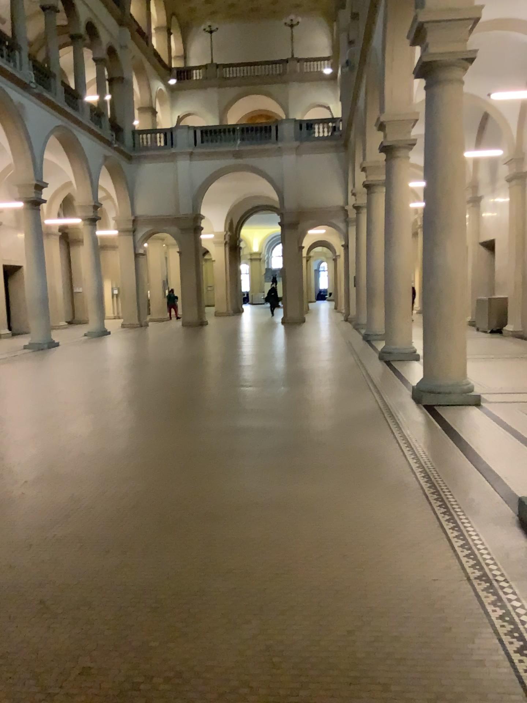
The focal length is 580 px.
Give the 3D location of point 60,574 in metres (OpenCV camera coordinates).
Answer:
(-1.11, 1.26, 3.20)

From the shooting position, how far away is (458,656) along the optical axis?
2.40 meters

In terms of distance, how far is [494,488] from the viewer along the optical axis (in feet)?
13.6

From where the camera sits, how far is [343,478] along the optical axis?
180 inches

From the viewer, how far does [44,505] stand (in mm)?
4148

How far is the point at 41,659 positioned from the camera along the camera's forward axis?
245cm

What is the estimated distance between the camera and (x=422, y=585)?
2.96 metres

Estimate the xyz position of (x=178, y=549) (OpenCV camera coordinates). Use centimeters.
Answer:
(-50, 122, 345)

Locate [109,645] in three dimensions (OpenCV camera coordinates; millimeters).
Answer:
(-663, 1310, 2529)

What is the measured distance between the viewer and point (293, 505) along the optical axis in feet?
13.4

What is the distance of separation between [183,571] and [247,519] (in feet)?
2.46

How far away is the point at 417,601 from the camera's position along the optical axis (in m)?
2.81

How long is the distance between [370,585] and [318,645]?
578 millimetres

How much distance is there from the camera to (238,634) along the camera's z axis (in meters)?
2.60
